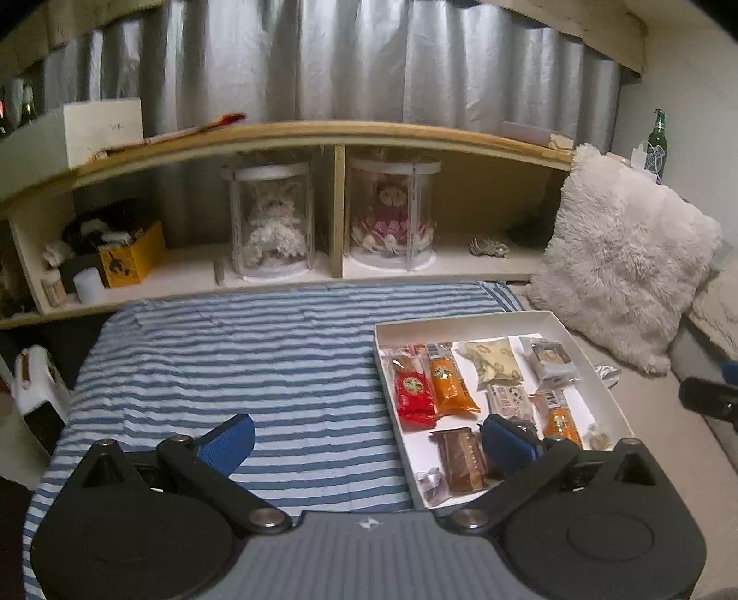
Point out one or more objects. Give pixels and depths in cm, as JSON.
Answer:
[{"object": "snack box", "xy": [466, 322], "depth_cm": 53.0}]

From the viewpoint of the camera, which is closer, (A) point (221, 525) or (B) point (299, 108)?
(A) point (221, 525)

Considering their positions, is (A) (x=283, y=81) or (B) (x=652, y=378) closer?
(B) (x=652, y=378)

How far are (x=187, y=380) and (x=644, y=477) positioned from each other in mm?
497

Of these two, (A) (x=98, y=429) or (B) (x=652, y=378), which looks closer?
(A) (x=98, y=429)

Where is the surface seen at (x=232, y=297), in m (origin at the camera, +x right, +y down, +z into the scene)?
(-0.248, -0.070, 0.591)

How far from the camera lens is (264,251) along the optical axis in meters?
0.617

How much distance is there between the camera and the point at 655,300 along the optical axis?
48.1cm

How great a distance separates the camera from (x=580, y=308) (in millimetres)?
578

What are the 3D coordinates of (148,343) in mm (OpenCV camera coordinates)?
(-360, 12, 480)

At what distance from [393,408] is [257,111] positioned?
2.475 feet

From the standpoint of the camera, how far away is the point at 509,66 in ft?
2.222

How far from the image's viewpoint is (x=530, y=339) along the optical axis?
507 mm

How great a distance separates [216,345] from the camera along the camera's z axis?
49.0 centimetres

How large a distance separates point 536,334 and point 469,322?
15.0cm

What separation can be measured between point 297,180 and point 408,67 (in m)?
0.472

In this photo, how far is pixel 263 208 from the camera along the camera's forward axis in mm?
591

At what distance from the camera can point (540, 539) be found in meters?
0.050
